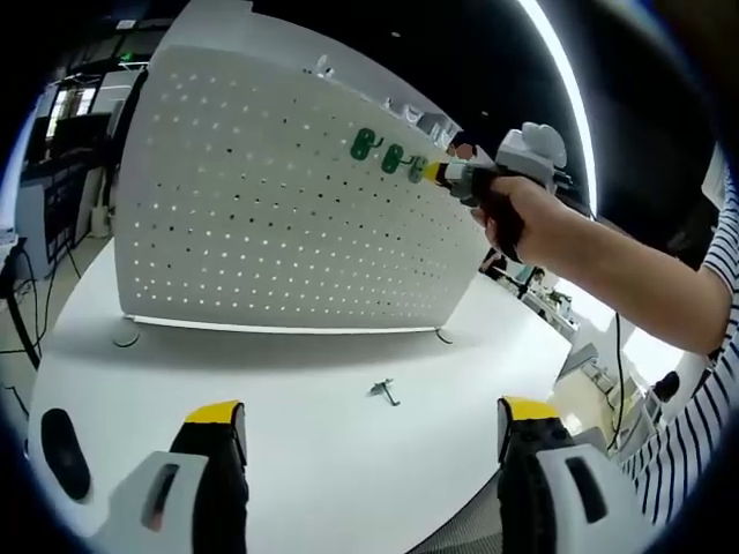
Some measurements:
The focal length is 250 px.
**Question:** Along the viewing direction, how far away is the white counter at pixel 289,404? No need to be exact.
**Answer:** Looks like 0.28 m.

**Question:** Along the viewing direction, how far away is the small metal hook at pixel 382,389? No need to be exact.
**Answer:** Looks like 0.37 m.

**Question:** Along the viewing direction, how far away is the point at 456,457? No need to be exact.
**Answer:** Looks like 0.29 m.

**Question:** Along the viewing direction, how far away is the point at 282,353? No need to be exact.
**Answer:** Looks like 0.35 m.

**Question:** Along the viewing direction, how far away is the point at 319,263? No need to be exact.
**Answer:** Looks like 0.35 m.

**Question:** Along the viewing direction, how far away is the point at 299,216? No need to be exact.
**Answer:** Looks like 0.30 m.

